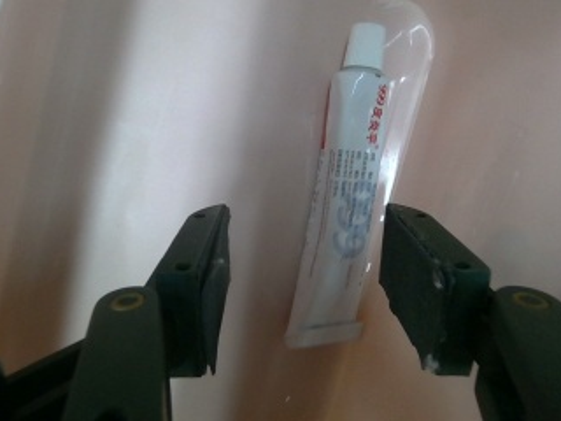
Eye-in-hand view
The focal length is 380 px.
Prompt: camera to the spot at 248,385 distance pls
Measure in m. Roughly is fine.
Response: 0.16 m.

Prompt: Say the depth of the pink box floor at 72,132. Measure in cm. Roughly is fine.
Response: 13 cm.

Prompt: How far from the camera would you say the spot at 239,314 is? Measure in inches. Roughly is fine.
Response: 6 in.

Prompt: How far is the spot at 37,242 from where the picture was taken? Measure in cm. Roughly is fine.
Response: 13 cm.

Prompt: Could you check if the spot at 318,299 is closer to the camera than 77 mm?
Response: No.

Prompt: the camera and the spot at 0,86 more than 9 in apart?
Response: No.

